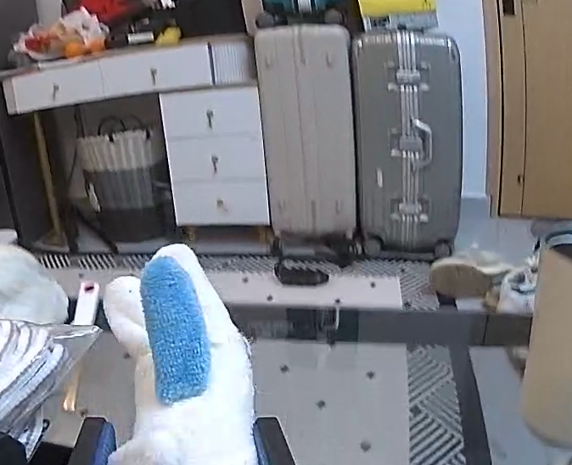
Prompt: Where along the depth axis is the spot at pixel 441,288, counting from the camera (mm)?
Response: ~1451 mm

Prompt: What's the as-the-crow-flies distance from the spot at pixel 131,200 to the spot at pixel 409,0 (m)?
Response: ~1.226 m

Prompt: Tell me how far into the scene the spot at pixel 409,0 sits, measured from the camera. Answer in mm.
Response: ~1553 mm

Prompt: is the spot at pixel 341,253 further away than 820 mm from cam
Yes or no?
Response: yes

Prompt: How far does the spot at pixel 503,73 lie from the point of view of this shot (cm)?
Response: ~192.4 cm

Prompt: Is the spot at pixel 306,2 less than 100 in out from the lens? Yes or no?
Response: yes

